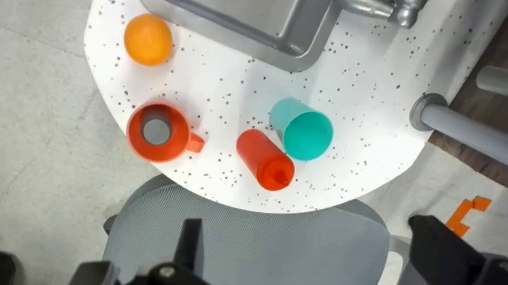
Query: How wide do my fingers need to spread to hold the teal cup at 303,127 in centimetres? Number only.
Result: 4.5
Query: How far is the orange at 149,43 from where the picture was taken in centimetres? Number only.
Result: 31.5
